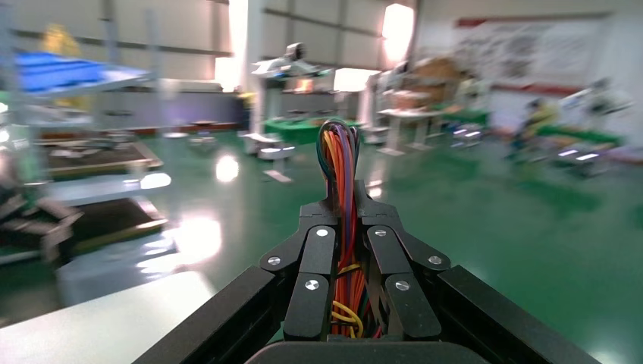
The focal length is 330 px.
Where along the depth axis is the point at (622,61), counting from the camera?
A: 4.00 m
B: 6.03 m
A
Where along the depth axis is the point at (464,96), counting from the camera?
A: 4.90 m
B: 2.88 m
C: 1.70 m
A
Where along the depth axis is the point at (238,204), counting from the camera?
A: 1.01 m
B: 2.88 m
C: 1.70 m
B
